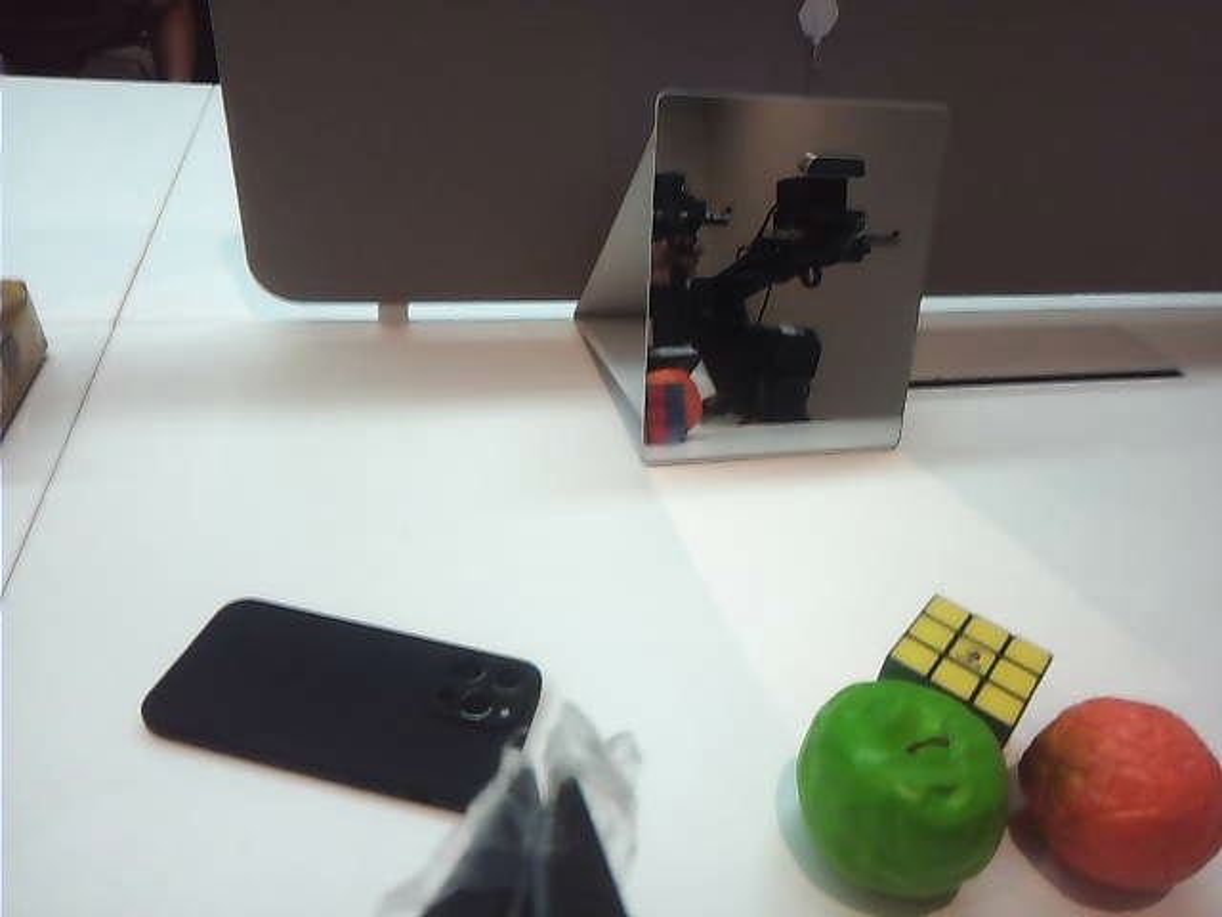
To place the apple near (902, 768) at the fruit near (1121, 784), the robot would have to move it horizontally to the right in the image.
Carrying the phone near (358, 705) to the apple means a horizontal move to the right in the frame.
